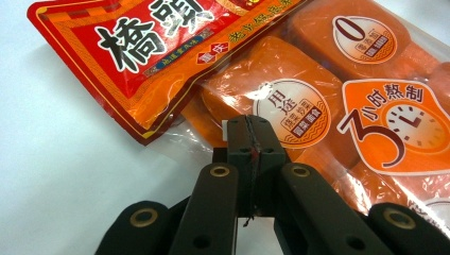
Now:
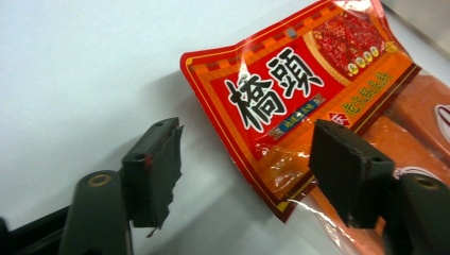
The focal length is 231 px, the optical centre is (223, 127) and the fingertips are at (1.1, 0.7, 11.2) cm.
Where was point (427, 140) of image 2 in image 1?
[316, 52]
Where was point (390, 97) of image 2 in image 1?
[282, 18]
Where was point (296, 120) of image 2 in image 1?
[175, 57]
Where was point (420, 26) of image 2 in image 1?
out of view
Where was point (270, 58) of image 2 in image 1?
[153, 0]
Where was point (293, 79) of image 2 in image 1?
[178, 17]
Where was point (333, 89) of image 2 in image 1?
[225, 21]
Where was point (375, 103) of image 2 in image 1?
[263, 27]
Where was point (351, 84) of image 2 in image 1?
[248, 13]
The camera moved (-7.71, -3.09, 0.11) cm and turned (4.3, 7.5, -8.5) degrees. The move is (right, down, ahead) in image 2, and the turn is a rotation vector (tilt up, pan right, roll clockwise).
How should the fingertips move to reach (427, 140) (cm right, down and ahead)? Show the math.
Same point in image 1: (316, 52)
Lens distortion: small
Corrected for the turn = (316, 52) rotated by (-4.3, -7.5, 8.5) degrees = (289, 85)
Parallax in x = 289 − 427 = -138 px
Pixels from centre = 289 − 223 = 66 px
Depth = (focal length × move right − pixels from centre × move ahead) / parallax = (231 × (-7.71) − 66 × 0.11) / (-138) = (-1781.01 − 7.26) / (-138) = -1788.27 / (-138) = 13.0 cm
Right of the camera = (x − centre x) × depth / focal length = (427 − 223) × 13.0 / 231 = 11.5 cm
Down from the camera = (y − centre y) × depth / focal length = (140 − 127) × 13.0 / 231 = 0.7 cm
Offset = (right, down, depth) − fingertips = (11.5, 0.7, 13.0) − (1.1, 0.7, 11.2) = (10.4, 0.0, 1.8) cm
Between the fingers? no
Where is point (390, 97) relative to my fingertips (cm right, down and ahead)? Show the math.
Same point in image 1: (282, 18)
Lens distortion: small
Corrected for the turn = (282, 18) rotated by (-4.3, -7.5, 8.5) degrees = (263, 48)
Parallax in x = 263 − 390 = -127 px
Pixels from centre = 263 − 223 = 40 px
Depth = (focal length × move right − pixels from centre × move ahead) / parallax = (231 × (-7.71) − 40 × 0.11) / (-127) = (-1781.01 − 4.4) / (-127) = -1785.41 / (-127) = 14.1 cm
Right of the camera = (x − centre x) × depth / focal length = (390 − 223) × 14.1 / 231 = 10.2 cm
Down from the camera = (y − centre y) × depth / focal length = (97 − 127) × 14.1 / 231 = -1.8 cm
Offset = (right, down, depth) − fingertips = (10.2, -1.8, 14.1) − (1.1, 0.7, 11.2) = (9.1, -2.5, 2.9) cm
Between the fingers? no
